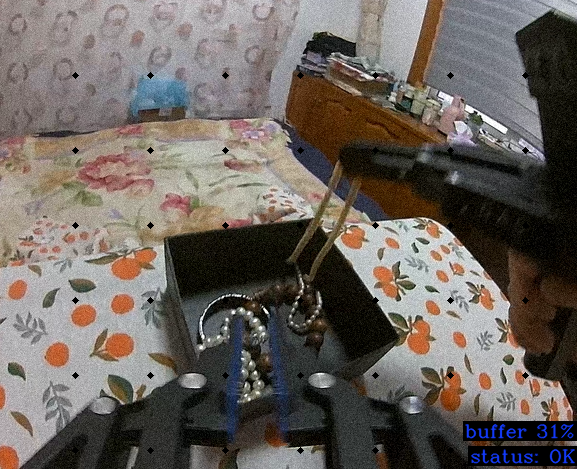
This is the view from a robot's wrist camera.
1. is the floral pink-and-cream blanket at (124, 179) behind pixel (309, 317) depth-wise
yes
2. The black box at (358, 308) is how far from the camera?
about 21.4 centimeters
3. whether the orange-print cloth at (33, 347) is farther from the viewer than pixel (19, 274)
no
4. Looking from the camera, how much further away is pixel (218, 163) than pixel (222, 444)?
about 95.8 centimeters
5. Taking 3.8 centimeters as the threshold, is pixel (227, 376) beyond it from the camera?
yes
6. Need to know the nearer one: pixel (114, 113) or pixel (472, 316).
pixel (472, 316)
